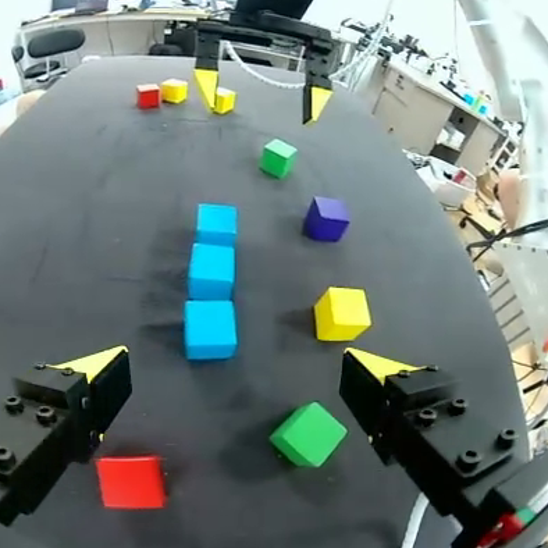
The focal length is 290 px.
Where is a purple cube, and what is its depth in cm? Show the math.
Location: (327, 221)
Opposite edges: (322, 241), (331, 199)
Size in the image = √((331 − 322)² + (241 − 199)²) = 43 px
Real size ≈ 4.2 cm
Depth = focal length × real size / size in the image = 290 × 4.2 / 43 = 28.3 cm
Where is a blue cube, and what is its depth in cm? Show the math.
Location: (210, 321)
Opposite edges: (185, 330), (235, 330)
Size in the image = 235 − 185 = 50 px
Real size ≈ 3.1 cm
Depth = focal length × real size / size in the image = 290 × 3.1 / 50 = 18.0 cm
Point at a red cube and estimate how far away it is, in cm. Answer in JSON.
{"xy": [130, 481], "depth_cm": 10.7}
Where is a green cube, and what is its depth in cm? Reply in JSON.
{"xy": [278, 156], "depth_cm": 31.4}
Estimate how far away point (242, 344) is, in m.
0.201
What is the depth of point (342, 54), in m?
2.149
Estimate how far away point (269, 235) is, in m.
0.272
